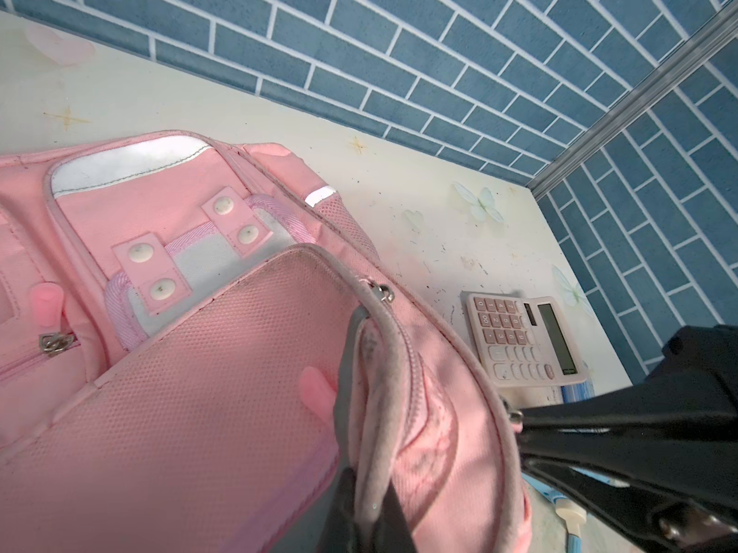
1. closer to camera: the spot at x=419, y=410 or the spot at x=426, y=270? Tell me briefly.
The spot at x=419, y=410, it seems.
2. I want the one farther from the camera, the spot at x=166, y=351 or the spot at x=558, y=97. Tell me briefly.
The spot at x=558, y=97 is the more distant one.
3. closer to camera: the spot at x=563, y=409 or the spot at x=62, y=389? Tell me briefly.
It's the spot at x=563, y=409.
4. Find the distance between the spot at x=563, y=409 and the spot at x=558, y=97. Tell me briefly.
I get 25.0 in.
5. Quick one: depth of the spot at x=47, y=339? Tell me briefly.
Maybe 7.2 in.
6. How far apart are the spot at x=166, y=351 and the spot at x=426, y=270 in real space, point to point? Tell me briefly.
The distance is about 12.4 in.
